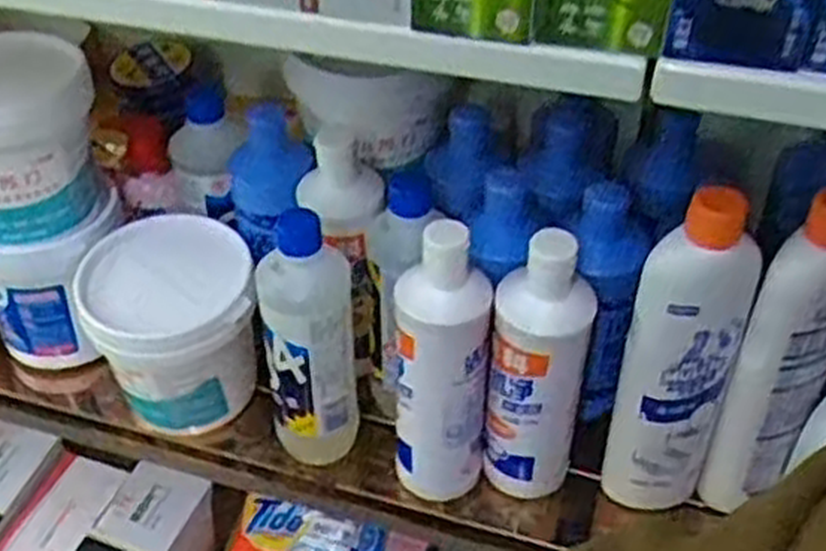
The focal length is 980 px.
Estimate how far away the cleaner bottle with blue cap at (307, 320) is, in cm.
69.7
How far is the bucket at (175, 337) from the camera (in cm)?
73.5
